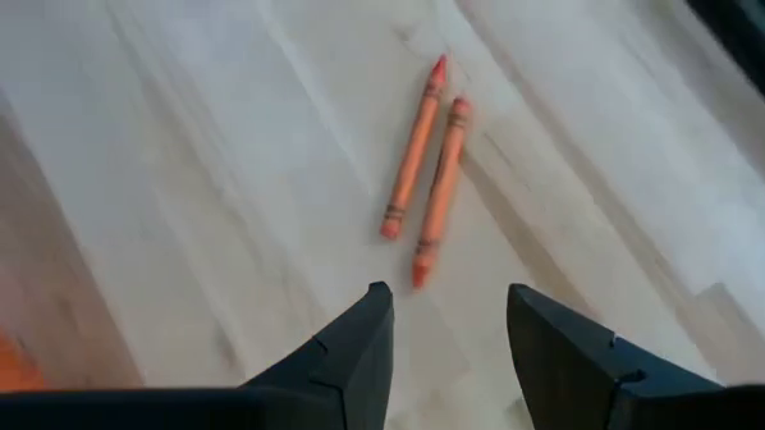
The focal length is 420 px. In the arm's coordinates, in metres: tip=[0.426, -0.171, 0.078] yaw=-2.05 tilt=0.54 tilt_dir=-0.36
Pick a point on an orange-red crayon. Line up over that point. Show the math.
Orange-red crayon: pixel (427, 110)
Where the gripper would land: (453, 302)
Error right in the image: about -0.011 m
Error up in the image: about 0.089 m
Image right, in the arm's axes = (cos(yaw), sin(yaw)) = (cos(-2.05), sin(-2.05)) = (-0.461, -0.887)
Image up, in the arm's axes = (-sin(yaw), cos(yaw)) = (0.887, -0.461)
Move = error right * image right + error up * image up = -0.011 * (-0.461, -0.887) + 0.089 * (0.887, -0.461) = (0.084, -0.031) m
New position = tip + move = (0.426, -0.171) + (0.084, -0.031) = (0.510, -0.202) m
Distance to move = sqrt(0.084^2 + (-0.031)^2) = 0.090 m
Lined up to begin with (within 0.02 m)? 0.090 >= 0.02, so no
